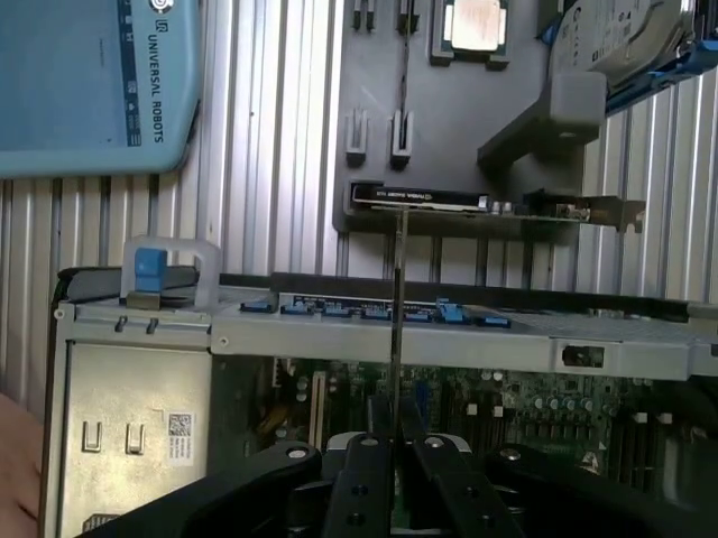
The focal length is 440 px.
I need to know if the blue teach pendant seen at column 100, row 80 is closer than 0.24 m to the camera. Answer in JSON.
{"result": false}
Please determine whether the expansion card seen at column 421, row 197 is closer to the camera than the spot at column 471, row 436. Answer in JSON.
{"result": true}
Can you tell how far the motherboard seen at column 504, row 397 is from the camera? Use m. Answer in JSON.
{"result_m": 0.358}
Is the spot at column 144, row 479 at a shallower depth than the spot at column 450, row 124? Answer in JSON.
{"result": true}
